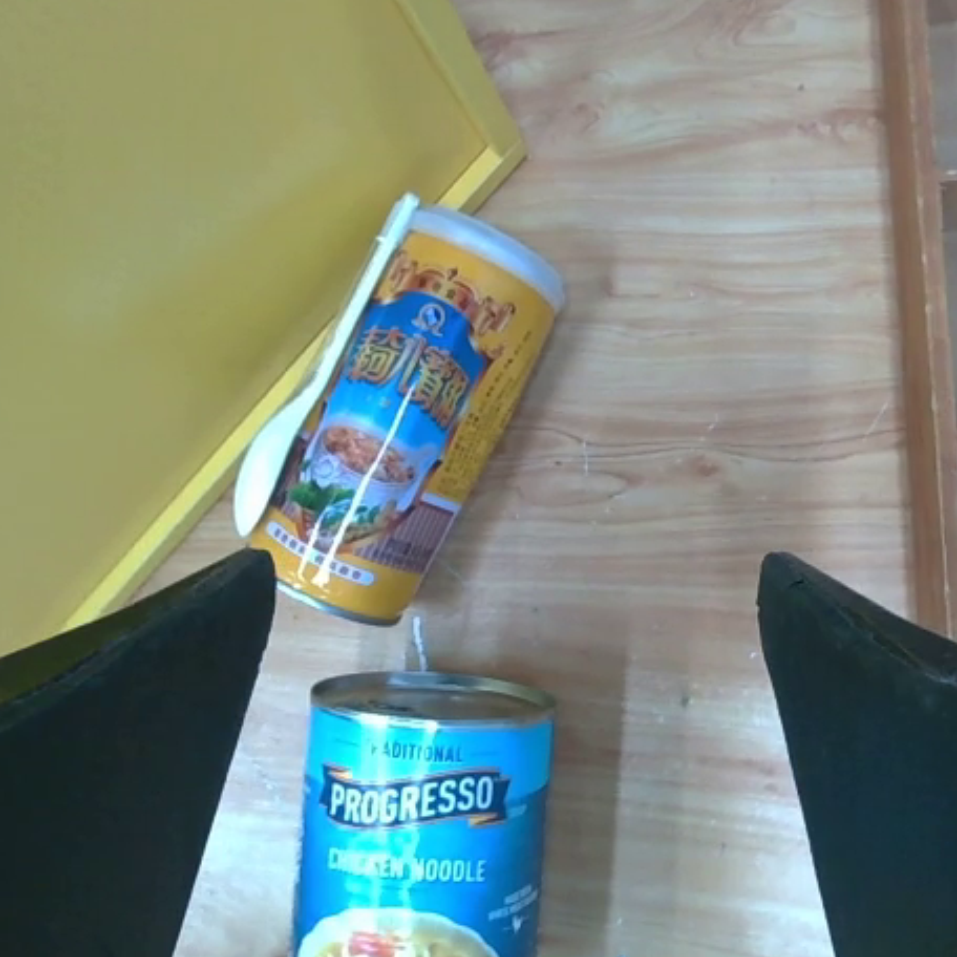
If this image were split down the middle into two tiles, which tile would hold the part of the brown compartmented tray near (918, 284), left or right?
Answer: right
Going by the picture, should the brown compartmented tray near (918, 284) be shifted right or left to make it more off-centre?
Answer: right
